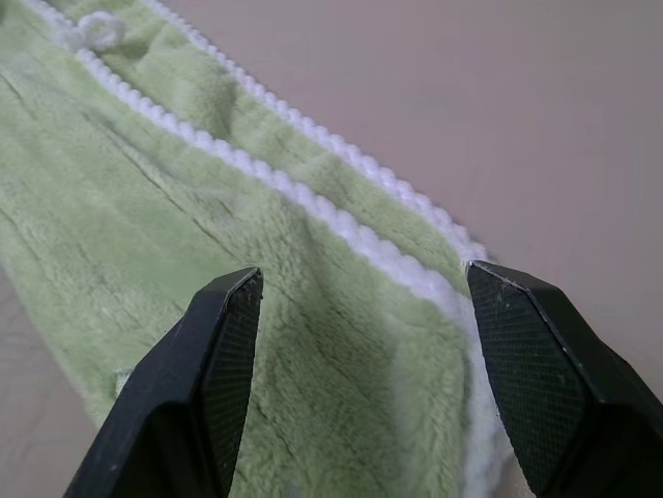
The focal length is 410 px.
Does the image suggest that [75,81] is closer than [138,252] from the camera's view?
No

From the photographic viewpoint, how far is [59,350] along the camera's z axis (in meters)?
0.116

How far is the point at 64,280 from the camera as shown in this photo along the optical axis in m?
0.122

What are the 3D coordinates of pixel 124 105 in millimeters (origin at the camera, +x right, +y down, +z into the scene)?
(-86, -61, 173)

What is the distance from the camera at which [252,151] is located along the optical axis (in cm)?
16.0

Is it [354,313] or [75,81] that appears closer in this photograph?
[354,313]

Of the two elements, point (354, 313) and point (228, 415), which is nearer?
point (228, 415)

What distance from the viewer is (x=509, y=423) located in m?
0.079

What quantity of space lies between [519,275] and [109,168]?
0.460 feet

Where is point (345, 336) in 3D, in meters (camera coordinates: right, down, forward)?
(0.005, 0.024, 0.109)

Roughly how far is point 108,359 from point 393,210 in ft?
0.318

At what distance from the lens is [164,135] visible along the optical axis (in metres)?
0.160

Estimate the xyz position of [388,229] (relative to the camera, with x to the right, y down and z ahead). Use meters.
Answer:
(0.020, -0.006, 0.131)

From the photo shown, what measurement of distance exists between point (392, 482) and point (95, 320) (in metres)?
0.090

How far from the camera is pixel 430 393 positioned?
0.097 metres

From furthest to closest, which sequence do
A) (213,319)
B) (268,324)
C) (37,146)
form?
(37,146) → (268,324) → (213,319)

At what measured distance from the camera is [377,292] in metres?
0.118

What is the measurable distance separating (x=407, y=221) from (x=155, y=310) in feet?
0.266

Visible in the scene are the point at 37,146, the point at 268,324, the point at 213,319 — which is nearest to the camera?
the point at 213,319

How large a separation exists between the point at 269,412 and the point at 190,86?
0.472ft

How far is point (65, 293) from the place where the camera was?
0.121 metres

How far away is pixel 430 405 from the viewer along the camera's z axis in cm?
9.6

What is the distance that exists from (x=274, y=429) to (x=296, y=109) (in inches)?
5.47
